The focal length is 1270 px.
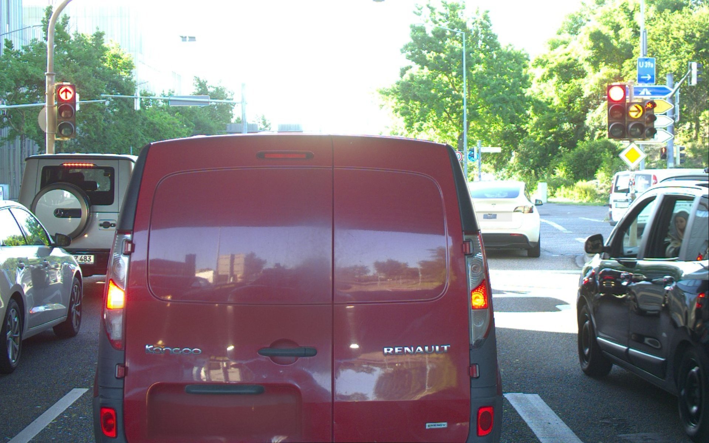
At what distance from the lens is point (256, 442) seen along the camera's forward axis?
5056mm

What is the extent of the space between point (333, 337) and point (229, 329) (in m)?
0.42

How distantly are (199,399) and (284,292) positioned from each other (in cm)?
55

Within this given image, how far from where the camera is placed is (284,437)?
16.6ft

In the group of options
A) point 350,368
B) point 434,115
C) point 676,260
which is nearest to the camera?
point 350,368

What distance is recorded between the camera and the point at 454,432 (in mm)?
5118

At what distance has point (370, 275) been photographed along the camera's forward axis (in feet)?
16.7

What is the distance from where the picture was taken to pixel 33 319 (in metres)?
10.7

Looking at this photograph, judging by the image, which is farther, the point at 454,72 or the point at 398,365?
the point at 454,72

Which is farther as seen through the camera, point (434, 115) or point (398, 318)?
point (434, 115)

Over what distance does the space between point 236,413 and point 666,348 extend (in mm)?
4241

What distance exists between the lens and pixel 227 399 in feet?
16.6

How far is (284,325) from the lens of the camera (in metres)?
5.07

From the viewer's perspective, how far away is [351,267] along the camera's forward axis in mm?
5110

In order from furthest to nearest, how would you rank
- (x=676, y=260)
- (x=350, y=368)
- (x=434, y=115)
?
(x=434, y=115) → (x=676, y=260) → (x=350, y=368)

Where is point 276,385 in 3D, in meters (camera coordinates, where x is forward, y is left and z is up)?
(5.06, 0.31, -0.67)

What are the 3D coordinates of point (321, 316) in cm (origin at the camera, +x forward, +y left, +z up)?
(510, 12, -40)

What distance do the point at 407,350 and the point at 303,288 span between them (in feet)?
1.61

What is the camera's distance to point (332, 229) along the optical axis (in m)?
5.08

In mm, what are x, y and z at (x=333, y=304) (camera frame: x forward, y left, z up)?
(5064, 75, -348)

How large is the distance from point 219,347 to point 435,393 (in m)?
0.89

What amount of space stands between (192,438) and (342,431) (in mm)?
601
